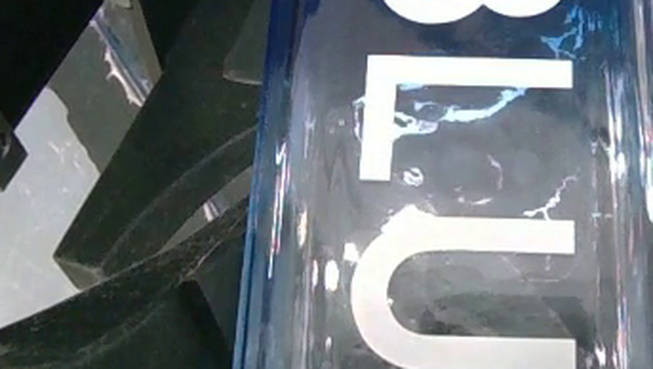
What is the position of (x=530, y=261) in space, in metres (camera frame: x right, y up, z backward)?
(0.027, -0.010, -0.108)

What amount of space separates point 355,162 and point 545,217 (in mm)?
27

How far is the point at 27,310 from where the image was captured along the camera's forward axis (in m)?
0.519

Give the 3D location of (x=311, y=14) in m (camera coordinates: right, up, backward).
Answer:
(-0.002, 0.025, -0.121)

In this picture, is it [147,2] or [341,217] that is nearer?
[341,217]

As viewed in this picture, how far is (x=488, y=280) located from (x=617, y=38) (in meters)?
0.039

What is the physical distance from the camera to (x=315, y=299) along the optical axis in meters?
0.113

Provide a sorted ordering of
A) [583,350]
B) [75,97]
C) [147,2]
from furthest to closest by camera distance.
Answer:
[75,97] > [147,2] > [583,350]

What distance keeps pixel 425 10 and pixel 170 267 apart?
0.049m

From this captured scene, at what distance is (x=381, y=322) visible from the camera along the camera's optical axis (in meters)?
0.110

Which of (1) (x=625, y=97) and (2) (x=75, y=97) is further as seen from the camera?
(2) (x=75, y=97)

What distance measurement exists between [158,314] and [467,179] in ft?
0.143

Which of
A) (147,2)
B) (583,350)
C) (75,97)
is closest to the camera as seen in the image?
(583,350)

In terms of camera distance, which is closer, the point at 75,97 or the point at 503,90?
the point at 503,90

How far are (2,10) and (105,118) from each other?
0.262 metres

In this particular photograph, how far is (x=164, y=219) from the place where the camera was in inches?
7.21

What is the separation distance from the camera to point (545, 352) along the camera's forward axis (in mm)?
105

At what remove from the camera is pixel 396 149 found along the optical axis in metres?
0.115

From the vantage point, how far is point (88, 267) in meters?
0.175

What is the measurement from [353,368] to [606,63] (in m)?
0.054

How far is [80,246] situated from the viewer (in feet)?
0.579

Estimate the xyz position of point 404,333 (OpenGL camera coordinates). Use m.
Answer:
(0.011, -0.019, -0.109)

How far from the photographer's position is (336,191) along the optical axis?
4.53 inches
